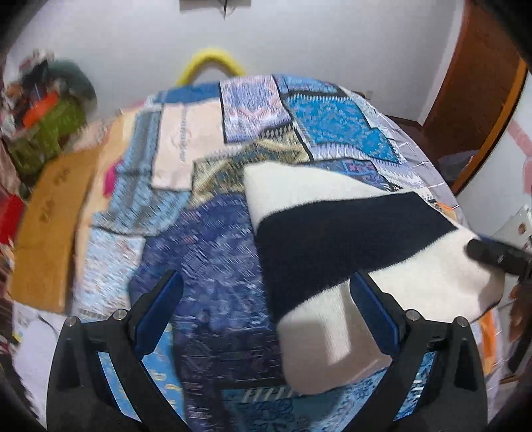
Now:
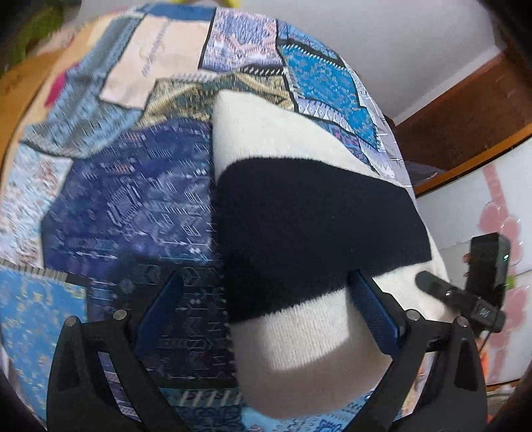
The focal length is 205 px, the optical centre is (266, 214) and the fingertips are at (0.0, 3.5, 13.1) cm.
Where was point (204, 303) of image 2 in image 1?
[263, 322]
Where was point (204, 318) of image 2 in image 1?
[264, 333]
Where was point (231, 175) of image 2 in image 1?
[263, 230]
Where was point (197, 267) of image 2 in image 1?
[255, 297]
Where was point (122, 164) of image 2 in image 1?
[188, 236]
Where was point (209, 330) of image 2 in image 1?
[268, 341]
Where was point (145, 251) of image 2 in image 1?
[215, 292]
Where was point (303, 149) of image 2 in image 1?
[316, 194]
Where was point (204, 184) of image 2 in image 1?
[251, 239]
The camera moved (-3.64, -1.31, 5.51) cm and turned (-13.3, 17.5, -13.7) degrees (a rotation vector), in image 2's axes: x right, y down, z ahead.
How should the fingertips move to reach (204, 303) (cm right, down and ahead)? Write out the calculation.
Match in image 1: (263, 322)
Lens distortion: too large to triangulate
Depth ≈ 14.1 cm
Right of the camera ≈ -4.7 cm
Down from the camera ≈ 6.7 cm
From the fingertips = (right, down, depth) − fingertips = (-4.7, 6.7, 14.1) − (0.0, 3.5, 13.1) = (-4.7, 3.2, 1.0) cm
Between the fingers? no
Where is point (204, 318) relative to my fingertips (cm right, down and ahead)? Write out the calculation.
Match in image 1: (264, 333)
Lens distortion: too large to triangulate
Depth ≈ 13.5 cm
Right of the camera ≈ -4.6 cm
Down from the camera ≈ 7.8 cm
From the fingertips = (right, down, depth) − fingertips = (-4.6, 7.8, 13.5) − (0.0, 3.5, 13.1) = (-4.6, 4.3, 0.4) cm
Between the fingers? no
